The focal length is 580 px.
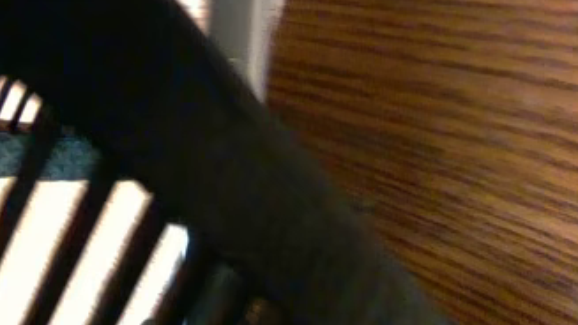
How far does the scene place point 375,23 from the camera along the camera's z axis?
0.117m

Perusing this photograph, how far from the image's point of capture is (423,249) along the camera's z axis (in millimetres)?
110

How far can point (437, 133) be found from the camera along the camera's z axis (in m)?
0.108

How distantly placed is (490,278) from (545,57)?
3.7 centimetres

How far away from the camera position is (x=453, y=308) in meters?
0.107

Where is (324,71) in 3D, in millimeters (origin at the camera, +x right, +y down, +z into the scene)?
(7, -20, 125)

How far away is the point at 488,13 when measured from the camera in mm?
103

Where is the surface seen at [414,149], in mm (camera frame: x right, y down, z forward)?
(23, -3, 111)

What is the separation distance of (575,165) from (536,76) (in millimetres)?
15

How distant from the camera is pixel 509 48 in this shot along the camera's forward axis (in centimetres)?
10.0

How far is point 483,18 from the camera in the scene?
0.338 ft

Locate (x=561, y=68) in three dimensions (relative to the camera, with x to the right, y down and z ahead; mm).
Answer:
(41, -15, 95)

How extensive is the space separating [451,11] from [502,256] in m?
0.043

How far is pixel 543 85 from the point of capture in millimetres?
97

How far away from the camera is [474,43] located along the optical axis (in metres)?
0.104
